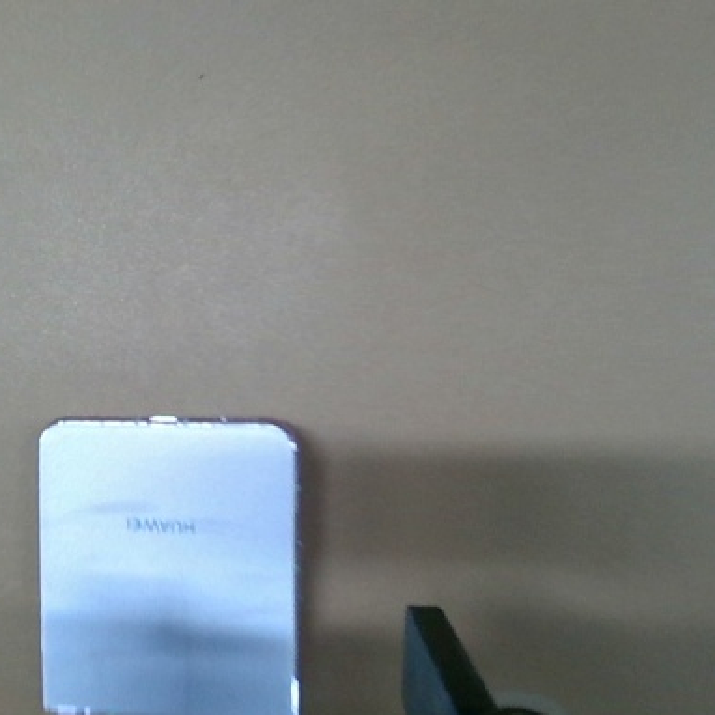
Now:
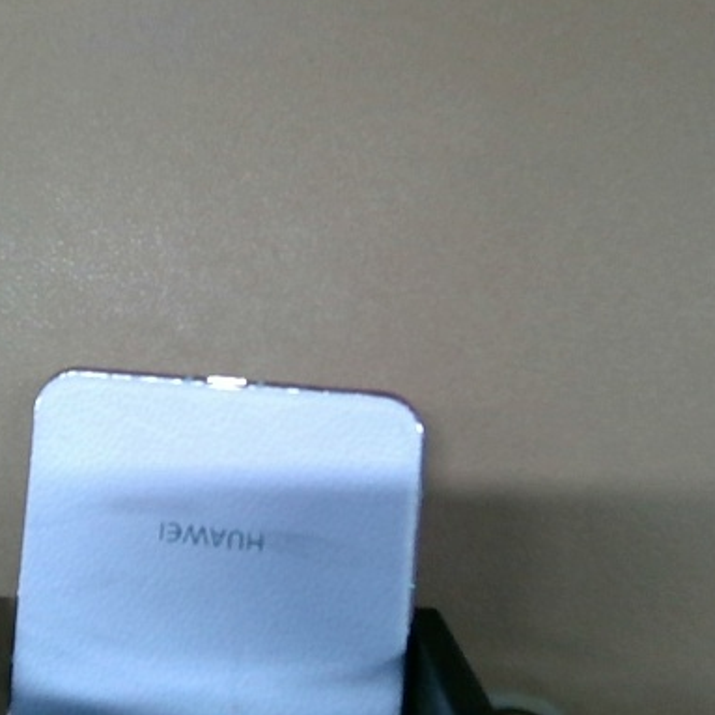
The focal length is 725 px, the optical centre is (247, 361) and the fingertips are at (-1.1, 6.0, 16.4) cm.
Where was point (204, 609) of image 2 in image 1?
[160, 573]
